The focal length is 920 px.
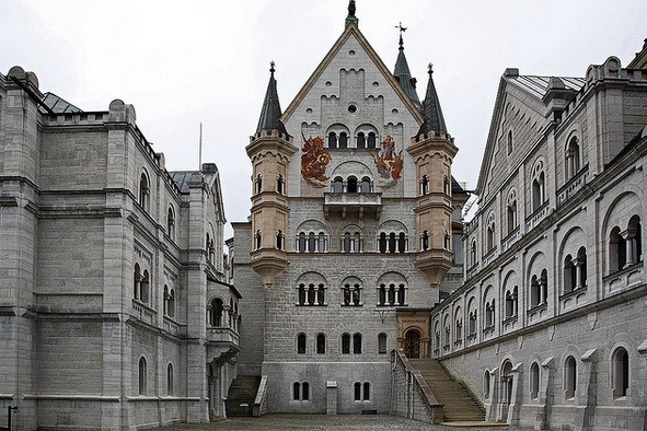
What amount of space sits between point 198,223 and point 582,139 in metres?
27.1

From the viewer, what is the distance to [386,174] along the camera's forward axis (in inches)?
2793

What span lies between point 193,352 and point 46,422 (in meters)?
16.2

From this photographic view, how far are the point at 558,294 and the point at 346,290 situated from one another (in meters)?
35.9

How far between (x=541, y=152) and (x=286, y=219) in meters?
33.6

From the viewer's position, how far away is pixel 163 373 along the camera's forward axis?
150 feet

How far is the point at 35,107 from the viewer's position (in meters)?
37.4

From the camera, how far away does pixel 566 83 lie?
4146 cm

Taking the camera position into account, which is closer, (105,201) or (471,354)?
(105,201)

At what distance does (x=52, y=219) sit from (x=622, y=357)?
74.6 ft

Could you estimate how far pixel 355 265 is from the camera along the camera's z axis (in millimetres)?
70062

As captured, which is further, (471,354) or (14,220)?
(471,354)

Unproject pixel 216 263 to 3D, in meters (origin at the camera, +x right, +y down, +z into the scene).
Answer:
(-7.23, 3.21, 61.76)

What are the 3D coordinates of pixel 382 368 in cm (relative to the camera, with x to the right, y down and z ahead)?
(442, 1142, 6862)

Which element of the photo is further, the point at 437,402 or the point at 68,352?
the point at 437,402

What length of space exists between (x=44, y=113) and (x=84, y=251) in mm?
6216

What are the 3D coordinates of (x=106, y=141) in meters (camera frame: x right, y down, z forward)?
(-9.08, -3.10, 38.43)

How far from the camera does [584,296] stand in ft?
104

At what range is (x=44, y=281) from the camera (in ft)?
122

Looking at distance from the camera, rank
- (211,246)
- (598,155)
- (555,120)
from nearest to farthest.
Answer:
(598,155) < (555,120) < (211,246)

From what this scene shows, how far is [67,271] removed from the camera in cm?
3720

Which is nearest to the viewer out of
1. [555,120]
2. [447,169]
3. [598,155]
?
[598,155]

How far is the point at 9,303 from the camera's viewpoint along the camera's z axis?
34.7m
